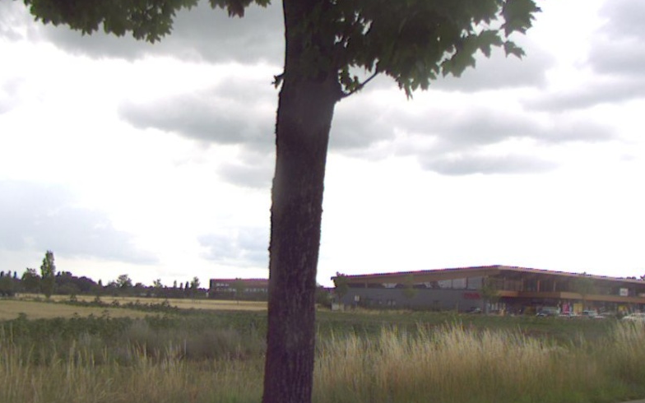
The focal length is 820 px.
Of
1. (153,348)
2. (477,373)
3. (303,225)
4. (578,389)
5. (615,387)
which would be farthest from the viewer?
(153,348)

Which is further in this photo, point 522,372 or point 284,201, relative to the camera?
point 522,372

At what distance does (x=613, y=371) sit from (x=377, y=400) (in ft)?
25.4

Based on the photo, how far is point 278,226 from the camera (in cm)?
342

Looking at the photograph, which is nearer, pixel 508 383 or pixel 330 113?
pixel 330 113

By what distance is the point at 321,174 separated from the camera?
3.43 meters

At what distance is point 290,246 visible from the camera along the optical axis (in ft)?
11.1

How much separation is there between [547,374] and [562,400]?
1386 millimetres

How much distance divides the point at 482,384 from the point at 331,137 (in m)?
10.2

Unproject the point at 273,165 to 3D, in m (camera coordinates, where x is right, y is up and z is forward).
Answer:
(-0.21, 0.14, 3.47)

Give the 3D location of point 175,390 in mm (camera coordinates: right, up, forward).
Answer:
(-2324, -2869, 12598)

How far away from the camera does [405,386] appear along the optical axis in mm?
11532

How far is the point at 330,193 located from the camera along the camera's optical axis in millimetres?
3473

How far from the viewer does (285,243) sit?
11.1ft

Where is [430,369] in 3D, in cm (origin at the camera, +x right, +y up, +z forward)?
(165, -251, 1282)

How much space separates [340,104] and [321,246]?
0.57m

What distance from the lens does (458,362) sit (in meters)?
12.5

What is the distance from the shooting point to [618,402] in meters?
14.2

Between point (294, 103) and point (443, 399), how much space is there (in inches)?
363

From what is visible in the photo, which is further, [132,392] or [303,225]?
[132,392]

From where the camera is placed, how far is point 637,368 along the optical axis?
17198 mm

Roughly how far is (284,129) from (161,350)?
64.4 ft

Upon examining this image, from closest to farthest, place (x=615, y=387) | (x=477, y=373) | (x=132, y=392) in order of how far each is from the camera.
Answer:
(x=132, y=392)
(x=477, y=373)
(x=615, y=387)
